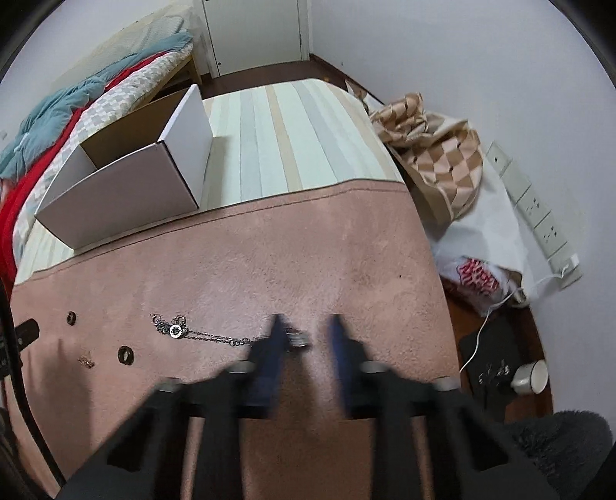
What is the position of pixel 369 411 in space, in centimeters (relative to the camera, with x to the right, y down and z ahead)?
(2.1, 5.1, 6.7)

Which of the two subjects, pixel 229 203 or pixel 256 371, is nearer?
pixel 256 371

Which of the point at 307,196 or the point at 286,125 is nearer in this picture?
the point at 307,196

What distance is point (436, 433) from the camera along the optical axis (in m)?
0.051

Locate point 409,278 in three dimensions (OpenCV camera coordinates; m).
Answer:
(0.066, 0.011, 0.143)

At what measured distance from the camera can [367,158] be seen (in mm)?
199

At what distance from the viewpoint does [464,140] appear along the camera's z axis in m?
0.473

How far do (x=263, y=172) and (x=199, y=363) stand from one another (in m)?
0.157

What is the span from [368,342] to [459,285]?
0.482 meters

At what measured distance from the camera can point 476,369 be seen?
0.446 meters

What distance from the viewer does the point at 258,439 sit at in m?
0.101

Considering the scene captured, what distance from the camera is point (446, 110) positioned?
1.978ft

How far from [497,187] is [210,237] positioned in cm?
70.7

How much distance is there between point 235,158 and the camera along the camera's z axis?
20.6cm

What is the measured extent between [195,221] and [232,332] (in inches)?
3.75

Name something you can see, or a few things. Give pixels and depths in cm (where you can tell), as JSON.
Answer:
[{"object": "silver necklace", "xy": [177, 330]}, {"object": "cup", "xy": [531, 375]}, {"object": "wall power strip", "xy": [539, 219]}, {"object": "pink fuzzy cloth", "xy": [308, 262], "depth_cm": 15.0}, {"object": "checkered bag", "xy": [435, 153], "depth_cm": 54.2}]

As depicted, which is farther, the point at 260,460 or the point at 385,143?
the point at 385,143

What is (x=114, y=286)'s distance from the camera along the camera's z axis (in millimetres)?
147
